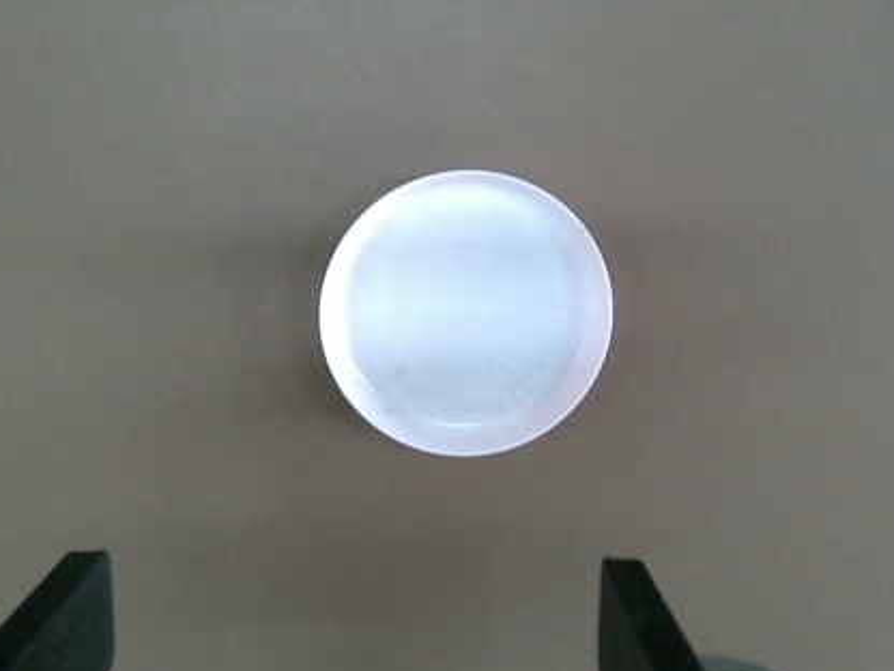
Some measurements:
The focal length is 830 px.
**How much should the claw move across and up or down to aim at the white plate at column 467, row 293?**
4.6 cm right, 0.4 cm up

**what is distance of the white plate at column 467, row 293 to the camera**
53.8 cm

